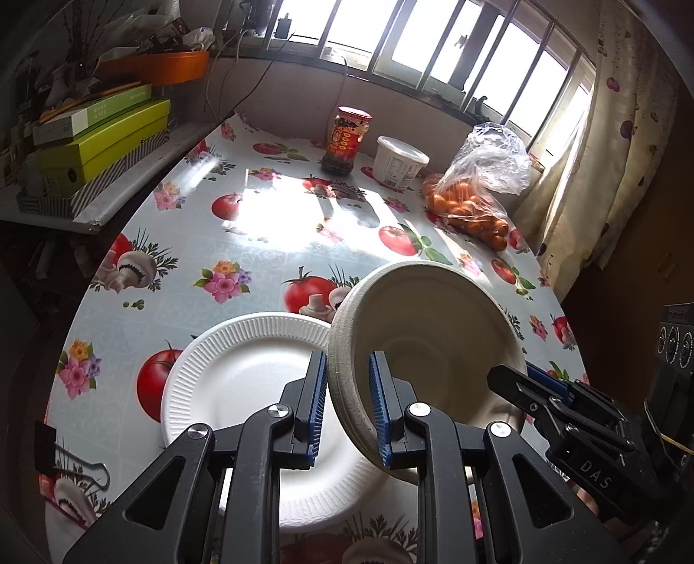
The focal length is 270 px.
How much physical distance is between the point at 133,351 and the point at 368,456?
0.689ft

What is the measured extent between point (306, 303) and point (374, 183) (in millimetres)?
366

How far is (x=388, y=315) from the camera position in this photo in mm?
162

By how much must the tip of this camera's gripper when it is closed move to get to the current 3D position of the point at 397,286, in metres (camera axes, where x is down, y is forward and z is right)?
(-0.037, 0.026, 0.032)

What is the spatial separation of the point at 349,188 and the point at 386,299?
369 mm

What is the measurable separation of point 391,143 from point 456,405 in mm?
507

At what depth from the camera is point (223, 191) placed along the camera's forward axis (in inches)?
13.80

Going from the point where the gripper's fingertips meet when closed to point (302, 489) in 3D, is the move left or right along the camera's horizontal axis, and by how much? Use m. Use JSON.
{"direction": "left", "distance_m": 0.031}

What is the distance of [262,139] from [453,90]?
1.827ft

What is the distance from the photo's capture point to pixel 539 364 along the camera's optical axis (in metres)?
0.319

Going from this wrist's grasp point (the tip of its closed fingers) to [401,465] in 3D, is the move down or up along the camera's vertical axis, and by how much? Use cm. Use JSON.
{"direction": "down", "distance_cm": 1.8}

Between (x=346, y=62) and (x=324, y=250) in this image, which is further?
(x=346, y=62)

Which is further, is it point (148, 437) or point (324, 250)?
point (324, 250)

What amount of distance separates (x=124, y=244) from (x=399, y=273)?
0.966 feet

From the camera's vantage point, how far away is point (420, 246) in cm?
40.8

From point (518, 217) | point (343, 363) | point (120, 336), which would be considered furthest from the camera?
point (518, 217)

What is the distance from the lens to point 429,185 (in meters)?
0.540

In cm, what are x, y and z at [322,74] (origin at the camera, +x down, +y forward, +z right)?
(-54.0, 50.2, -5.7)

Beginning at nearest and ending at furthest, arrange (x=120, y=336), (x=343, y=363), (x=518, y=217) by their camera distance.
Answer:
1. (x=343, y=363)
2. (x=120, y=336)
3. (x=518, y=217)

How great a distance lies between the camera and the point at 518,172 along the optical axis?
1.219 ft

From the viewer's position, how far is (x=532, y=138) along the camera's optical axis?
60.2cm

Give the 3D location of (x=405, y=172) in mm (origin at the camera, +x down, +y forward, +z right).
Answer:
(-243, 499, 124)

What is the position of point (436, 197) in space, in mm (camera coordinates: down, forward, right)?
(-187, 494, 186)

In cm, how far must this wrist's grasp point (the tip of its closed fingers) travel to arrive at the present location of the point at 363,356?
2.6

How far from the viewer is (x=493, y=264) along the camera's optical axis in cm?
46.6

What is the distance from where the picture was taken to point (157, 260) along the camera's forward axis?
0.783ft

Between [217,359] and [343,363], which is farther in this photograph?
[217,359]
